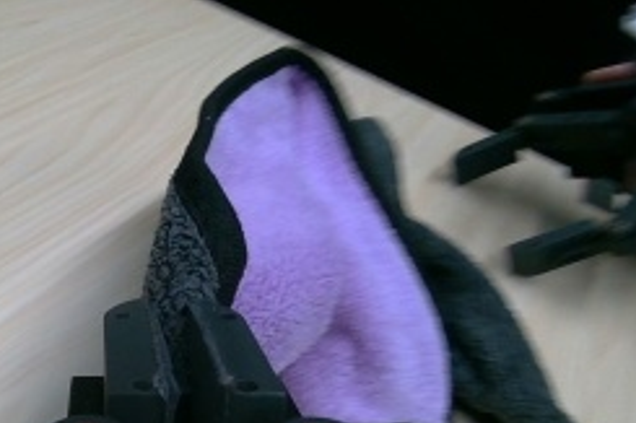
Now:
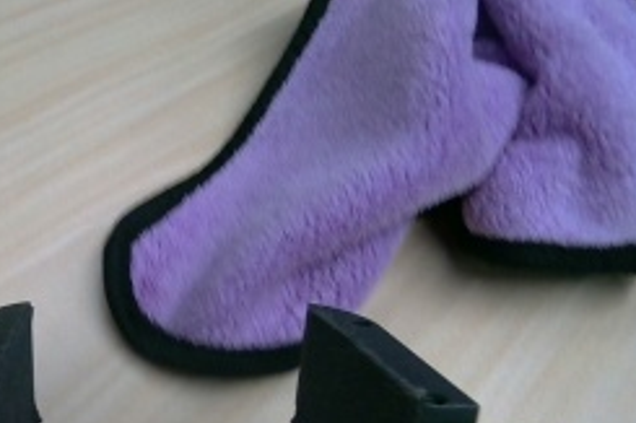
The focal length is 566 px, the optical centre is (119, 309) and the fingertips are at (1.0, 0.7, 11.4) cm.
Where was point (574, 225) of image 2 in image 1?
[352, 407]
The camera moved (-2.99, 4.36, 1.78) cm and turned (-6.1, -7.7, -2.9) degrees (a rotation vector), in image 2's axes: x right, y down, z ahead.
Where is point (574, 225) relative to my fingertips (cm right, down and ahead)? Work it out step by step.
In image 1: (352, 407)
Lens distortion: small
With the camera's turn undone = (352, 407) rotated by (6.1, 7.7, 2.9) degrees = (438, 364)
Shift in y = 364 - 225 = 139 px
Pixels from centre = 364 - 309 = 55 px
Depth = (focal length · move down - pixels from centre · move ahead) / shift = (566 · 4.36 - 55 · 1.78) / 139 = (2467.76 - 97.9) / 139 = 2369.86 / 139 = 17.0 cm
Right of the camera ≈ 13.8 cm
Down from the camera ≈ -2.6 cm
Offset = (right, down, depth) - fingertips = (13.8, -2.6, 17.0) - (1.0, 0.7, 11.4) = (12.8, -3.3, 5.6) cm
Between the fingers? no
